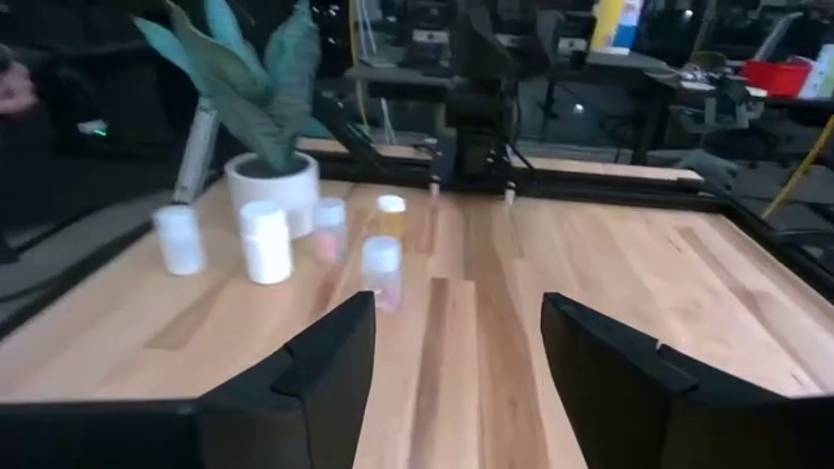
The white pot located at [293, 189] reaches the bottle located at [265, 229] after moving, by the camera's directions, 0.3 centimeters to the left, 4.3 centimeters down and 7.2 centimeters back.
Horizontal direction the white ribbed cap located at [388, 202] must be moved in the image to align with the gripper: right.
